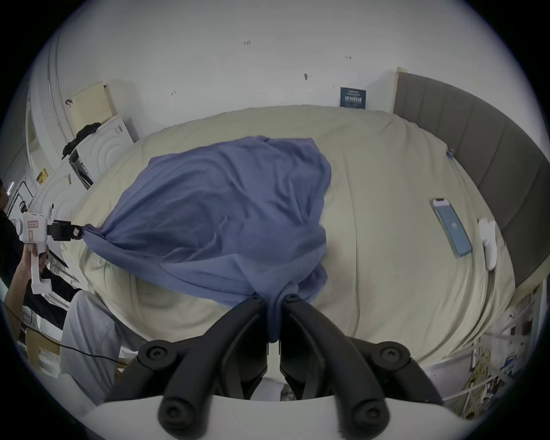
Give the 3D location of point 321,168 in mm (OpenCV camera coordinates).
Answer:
(95, -108, 316)

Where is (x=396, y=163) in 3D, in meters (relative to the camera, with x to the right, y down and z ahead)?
(0.321, -0.151, 0.334)

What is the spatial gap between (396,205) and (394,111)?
90.9cm

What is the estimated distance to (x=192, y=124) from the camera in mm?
811

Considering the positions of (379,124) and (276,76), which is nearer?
(379,124)

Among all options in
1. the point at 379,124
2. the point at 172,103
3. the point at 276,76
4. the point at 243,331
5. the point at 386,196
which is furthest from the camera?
the point at 172,103

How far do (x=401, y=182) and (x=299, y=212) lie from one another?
264mm

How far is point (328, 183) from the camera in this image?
30.1cm

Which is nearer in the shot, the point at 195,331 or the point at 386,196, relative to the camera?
the point at 195,331

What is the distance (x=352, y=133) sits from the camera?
0.443 metres

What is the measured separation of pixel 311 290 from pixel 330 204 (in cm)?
15.5

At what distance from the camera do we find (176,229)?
25.1 cm

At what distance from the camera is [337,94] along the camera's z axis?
2.607ft

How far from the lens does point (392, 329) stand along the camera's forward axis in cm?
14.1

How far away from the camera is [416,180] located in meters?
0.290

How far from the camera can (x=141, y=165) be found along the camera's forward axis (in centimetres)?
52.3

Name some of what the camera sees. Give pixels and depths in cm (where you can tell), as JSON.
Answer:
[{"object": "shirt", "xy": [231, 191], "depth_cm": 31.0}, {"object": "phone", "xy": [451, 226]}, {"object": "grey padded headboard", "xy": [475, 134]}, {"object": "cloth", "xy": [276, 316]}]

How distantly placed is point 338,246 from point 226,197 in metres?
0.218
